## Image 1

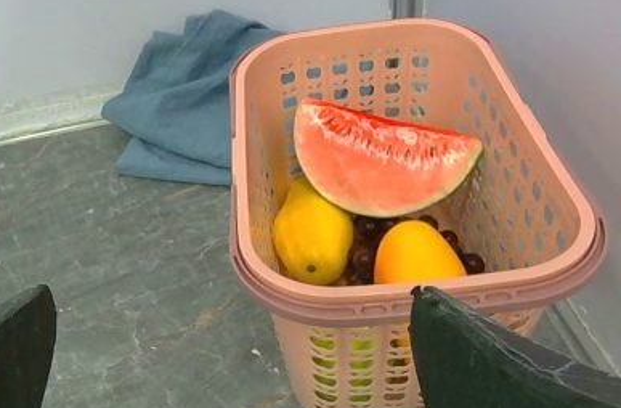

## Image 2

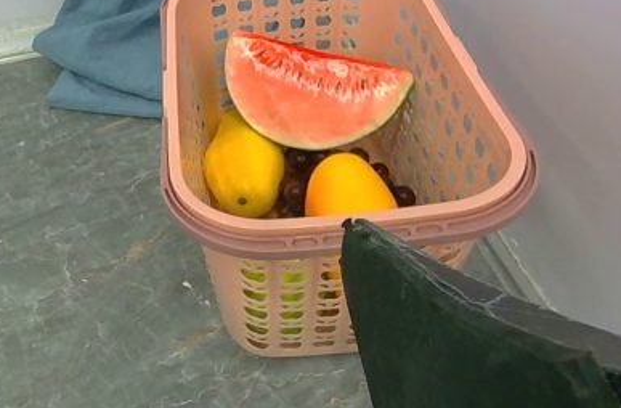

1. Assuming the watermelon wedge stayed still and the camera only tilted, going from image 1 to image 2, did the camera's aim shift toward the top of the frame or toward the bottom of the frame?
Toward the bottom of the frame.
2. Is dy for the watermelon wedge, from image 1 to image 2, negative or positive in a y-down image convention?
Negative.
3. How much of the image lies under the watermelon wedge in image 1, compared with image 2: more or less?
Less.
